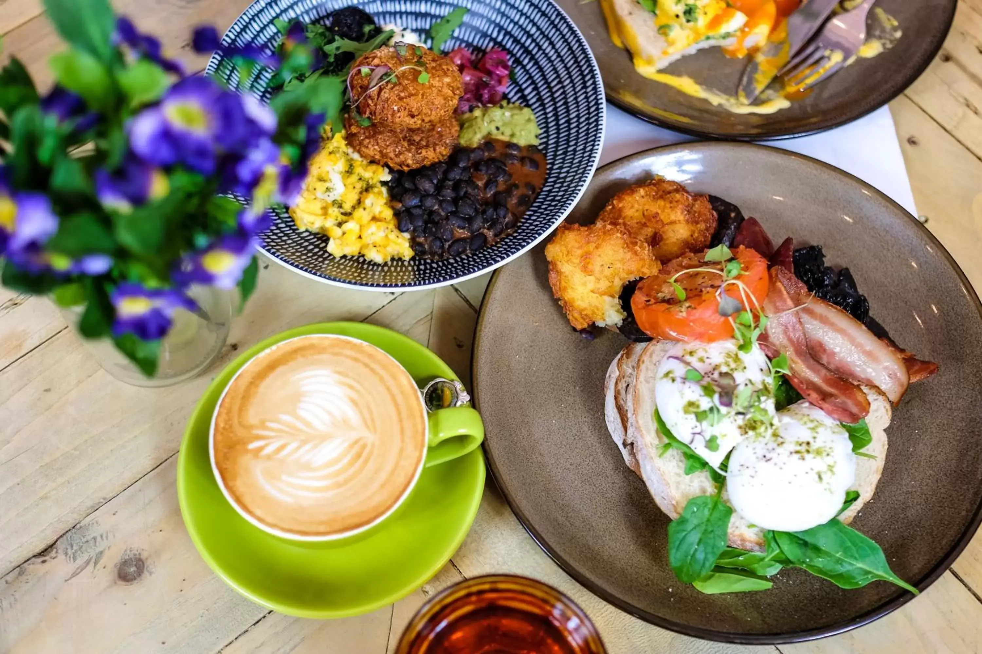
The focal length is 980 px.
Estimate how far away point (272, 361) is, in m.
0.419
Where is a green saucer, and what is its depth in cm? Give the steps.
Position in the image: (334, 561)
Edge pixels: (190, 528), (478, 496)
Span in pixels = sqrt((478 - 190)**2 + (528 - 496)**2) = 290 px
Actual span ~ 12.8 cm
Distance = focal length * actual span / span in pixels = 980 * 12.8 / 290 = 43.3 cm
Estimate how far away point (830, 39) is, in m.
0.561
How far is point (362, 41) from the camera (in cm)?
51.0
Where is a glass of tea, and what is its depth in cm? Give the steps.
Position in the image: (500, 622)
Edge pixels: (409, 622), (592, 624)
Span in pixels = sqrt((592 - 409)**2 + (624 - 622)**2) = 183 px
Actual span ~ 8.4 cm
Distance = focal length * actual span / span in pixels = 980 * 8.4 / 183 = 45.0 cm
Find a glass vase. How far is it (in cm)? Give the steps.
Position in the image: (177, 344)
Edge pixels: (98, 361), (230, 322)
Span in pixels = sqrt((230 - 98)**2 + (361 - 322)**2) = 138 px
Actual span ~ 6.6 cm
Distance = focal length * actual span / span in pixels = 980 * 6.6 / 138 = 46.9 cm
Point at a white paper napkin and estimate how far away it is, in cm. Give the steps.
Position in the image: (833, 148)
Edge pixels: (606, 131), (900, 157)
Span in pixels = sqrt((900 - 606)**2 + (157 - 131)**2) = 295 px
Actual span ~ 16.9 cm
Distance = focal length * actual span / span in pixels = 980 * 16.9 / 295 = 56.1 cm
